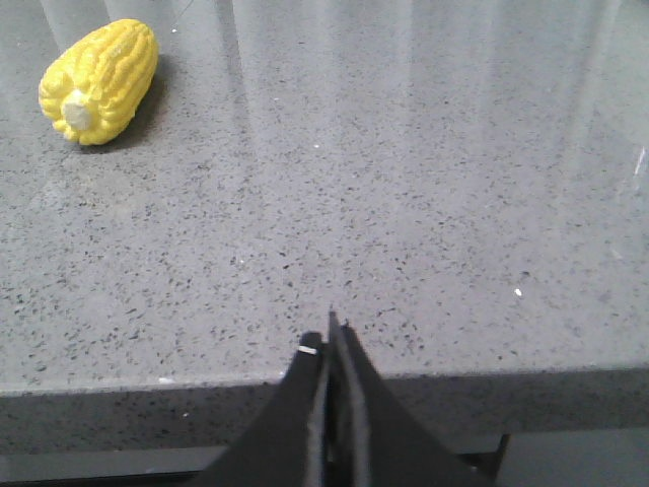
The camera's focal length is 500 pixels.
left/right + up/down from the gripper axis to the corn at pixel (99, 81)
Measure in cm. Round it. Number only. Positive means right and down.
(-13, -5)
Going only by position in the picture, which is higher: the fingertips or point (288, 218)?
point (288, 218)
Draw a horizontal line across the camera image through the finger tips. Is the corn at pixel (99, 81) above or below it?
above
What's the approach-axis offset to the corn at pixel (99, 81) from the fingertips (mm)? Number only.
196
